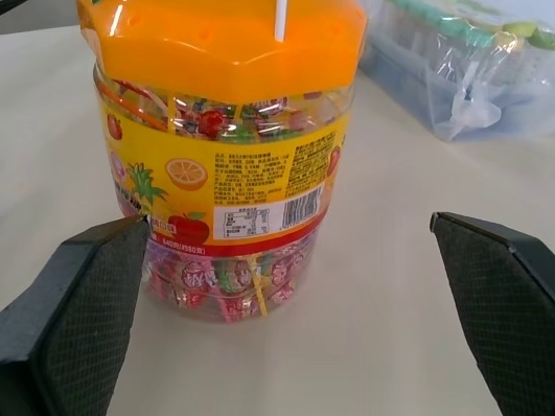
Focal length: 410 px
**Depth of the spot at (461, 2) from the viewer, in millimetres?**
538

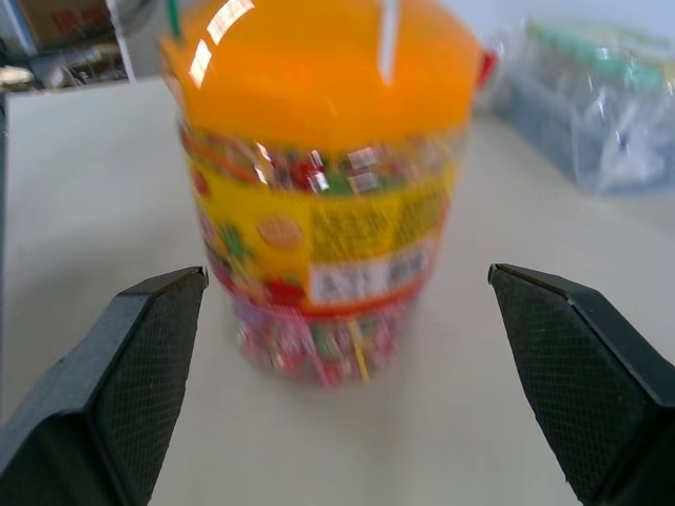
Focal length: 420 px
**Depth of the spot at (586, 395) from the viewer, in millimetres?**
66

